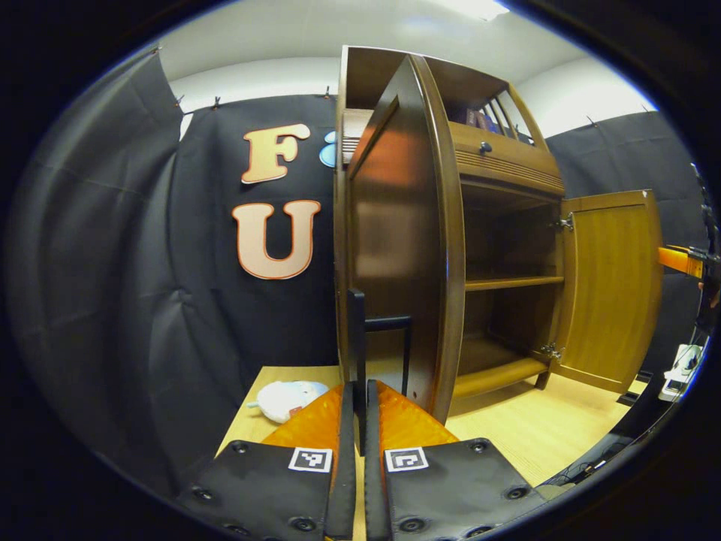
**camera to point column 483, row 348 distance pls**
69.3cm

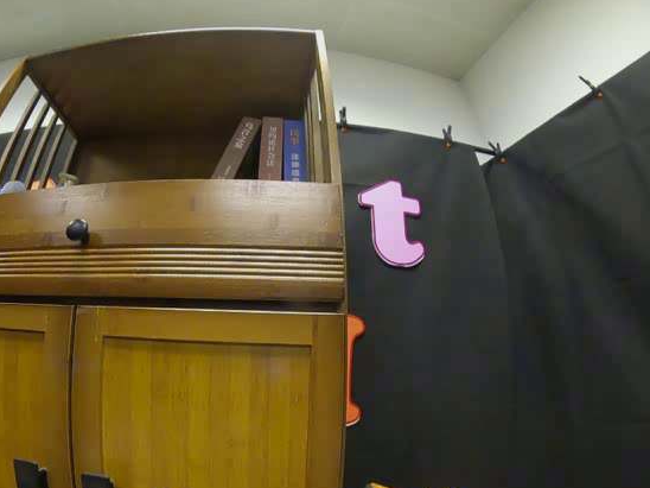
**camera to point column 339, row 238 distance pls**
41.5cm

